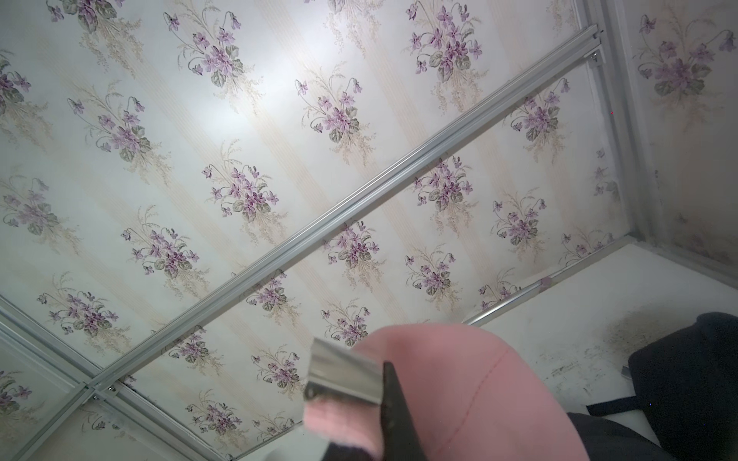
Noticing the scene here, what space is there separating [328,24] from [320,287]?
0.48 m

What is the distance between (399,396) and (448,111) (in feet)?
1.64

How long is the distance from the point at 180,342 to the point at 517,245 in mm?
821

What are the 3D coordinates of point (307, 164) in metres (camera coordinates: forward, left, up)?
(0.507, 0.126, 0.118)

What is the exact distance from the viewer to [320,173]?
0.51m

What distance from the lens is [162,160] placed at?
483mm

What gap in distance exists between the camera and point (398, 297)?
62.2 centimetres

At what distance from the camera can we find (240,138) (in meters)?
0.48

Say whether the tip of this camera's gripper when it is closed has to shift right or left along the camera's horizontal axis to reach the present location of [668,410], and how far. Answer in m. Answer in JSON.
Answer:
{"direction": "right", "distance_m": 0.330}

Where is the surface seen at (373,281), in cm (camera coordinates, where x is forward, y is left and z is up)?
(60.4, -0.4, -11.5)

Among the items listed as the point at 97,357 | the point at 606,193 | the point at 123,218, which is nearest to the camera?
the point at 123,218

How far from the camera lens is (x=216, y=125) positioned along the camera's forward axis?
1.549 ft

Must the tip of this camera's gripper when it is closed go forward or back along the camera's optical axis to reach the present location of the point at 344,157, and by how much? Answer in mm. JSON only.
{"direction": "forward", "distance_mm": 411}

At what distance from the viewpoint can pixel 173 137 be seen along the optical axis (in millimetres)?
472

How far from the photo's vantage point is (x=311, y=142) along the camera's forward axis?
1.619 feet

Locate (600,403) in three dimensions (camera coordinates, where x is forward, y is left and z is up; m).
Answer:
(0.376, -0.333, -0.238)

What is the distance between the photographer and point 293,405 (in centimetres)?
69.9

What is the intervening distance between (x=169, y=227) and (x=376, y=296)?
18.09 inches

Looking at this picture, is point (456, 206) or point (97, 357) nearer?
point (456, 206)

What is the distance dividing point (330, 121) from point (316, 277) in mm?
313

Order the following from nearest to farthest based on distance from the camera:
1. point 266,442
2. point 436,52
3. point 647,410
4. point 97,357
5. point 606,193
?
point 647,410
point 436,52
point 606,193
point 97,357
point 266,442

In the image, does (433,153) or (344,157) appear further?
(344,157)

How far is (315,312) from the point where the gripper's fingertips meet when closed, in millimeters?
557

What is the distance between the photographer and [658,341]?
30.3 cm

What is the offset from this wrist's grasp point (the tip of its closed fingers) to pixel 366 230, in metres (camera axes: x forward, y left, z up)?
(0.468, 0.010, 0.048)

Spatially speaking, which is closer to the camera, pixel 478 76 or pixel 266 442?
pixel 478 76
